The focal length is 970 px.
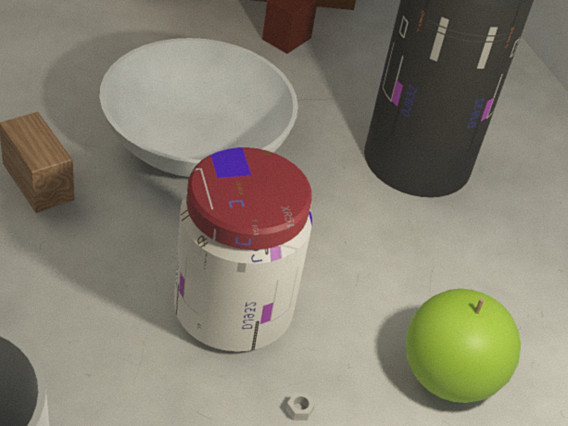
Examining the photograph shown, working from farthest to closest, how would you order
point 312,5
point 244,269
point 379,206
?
point 312,5
point 379,206
point 244,269

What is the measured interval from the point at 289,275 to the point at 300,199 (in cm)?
4.2

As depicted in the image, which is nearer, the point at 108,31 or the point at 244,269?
the point at 244,269

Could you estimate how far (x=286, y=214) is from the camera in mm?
479

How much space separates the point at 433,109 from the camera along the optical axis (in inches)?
23.42

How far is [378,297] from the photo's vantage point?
57.9 cm

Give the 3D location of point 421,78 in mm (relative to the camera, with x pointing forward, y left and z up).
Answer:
(585, -83, 81)

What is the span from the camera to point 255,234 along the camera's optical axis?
0.47m

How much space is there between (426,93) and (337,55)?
0.17 meters

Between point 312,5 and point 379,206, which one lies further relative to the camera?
point 312,5

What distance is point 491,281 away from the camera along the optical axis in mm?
600

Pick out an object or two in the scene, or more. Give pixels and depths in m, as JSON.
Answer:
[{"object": "nut", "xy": [302, 400], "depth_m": 0.516}, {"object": "bowl", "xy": [195, 102], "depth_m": 0.677}, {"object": "block", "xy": [37, 161], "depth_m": 0.574}, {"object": "jar", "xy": [242, 247], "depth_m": 0.475}]

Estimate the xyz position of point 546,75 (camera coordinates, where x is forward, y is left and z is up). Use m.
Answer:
(0.764, -0.207, 0.109)

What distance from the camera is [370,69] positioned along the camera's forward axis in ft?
2.42

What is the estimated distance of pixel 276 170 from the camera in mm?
500

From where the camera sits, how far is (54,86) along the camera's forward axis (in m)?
0.68

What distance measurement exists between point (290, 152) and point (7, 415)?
0.28 m

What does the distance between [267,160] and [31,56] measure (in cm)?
27.1
